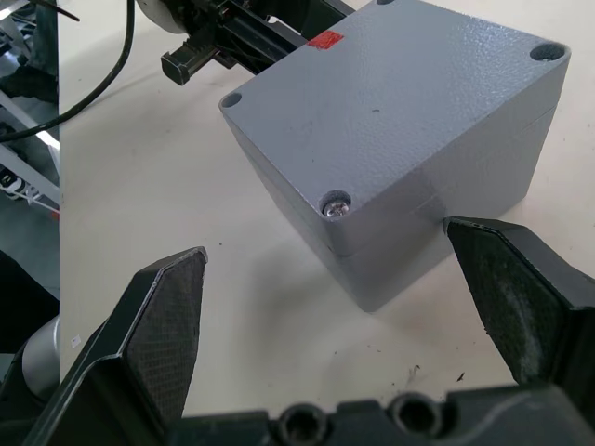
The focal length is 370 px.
**How far does the lid at (390, 102) lie from the point of view of this shot? No need to be exact. Spell it out.**
ninety-six millimetres

**Depth to point (550, 53), please. No need to be exact. Spell it out.**
eighty-nine millimetres

**Is point (314, 262) nearer the camera than point (170, 387), or is it the reverse?**
point (170, 387)

**What's the distance from my viewpoint to point (546, 207)? No need to be exact. Spell it out.**
one hundred twenty-seven millimetres

